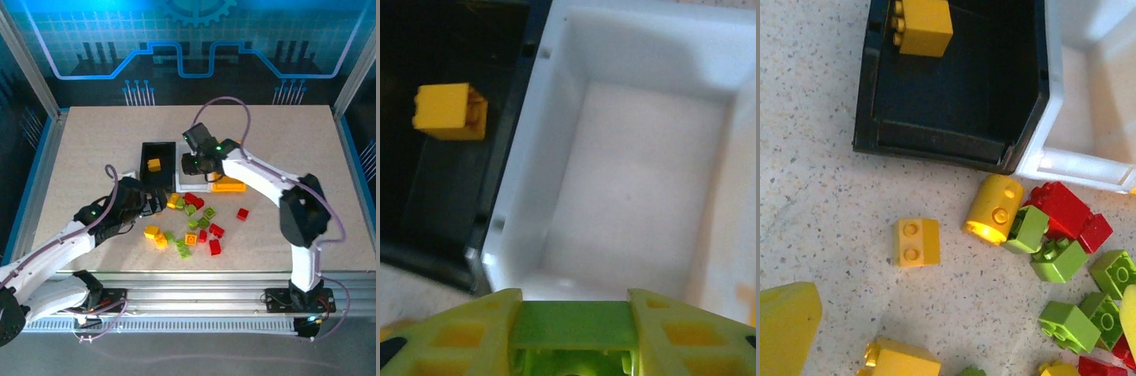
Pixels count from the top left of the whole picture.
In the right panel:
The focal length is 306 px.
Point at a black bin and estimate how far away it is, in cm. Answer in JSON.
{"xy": [883, 117], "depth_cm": 19.5}
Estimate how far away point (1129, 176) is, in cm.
26.6
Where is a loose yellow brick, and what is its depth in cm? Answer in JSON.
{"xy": [916, 242], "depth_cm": 20.0}
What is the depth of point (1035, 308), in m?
0.250
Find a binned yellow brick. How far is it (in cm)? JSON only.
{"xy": [922, 26], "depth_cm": 23.4}
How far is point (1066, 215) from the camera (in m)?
0.245
